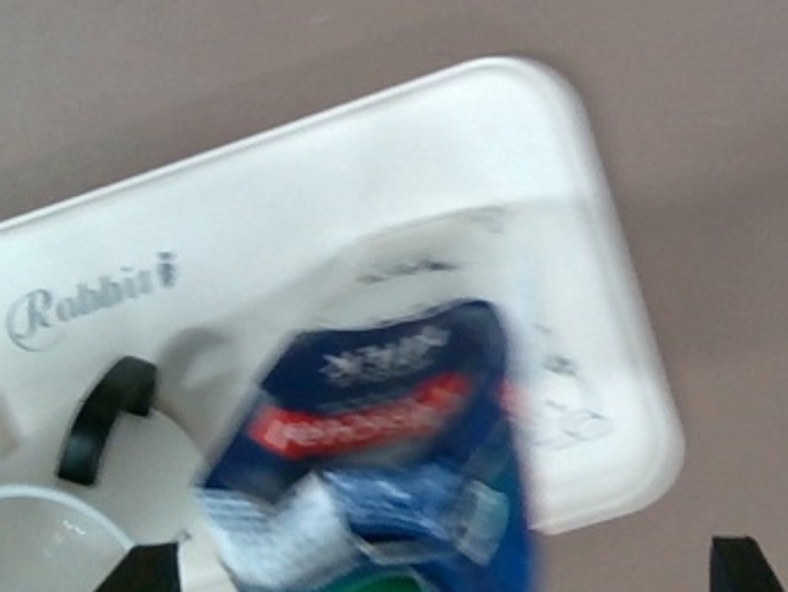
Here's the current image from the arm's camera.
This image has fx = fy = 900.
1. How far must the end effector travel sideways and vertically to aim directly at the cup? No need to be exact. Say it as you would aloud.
Twenty centimetres to the left, eleven centimetres down
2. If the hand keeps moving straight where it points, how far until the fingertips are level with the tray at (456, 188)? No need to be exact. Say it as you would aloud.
Twenty-two centimetres
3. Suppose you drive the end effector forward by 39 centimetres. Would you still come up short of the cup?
No
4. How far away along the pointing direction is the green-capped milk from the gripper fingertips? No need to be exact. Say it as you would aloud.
Five centimetres
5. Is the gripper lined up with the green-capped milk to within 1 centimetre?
No
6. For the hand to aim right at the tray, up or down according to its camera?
Up
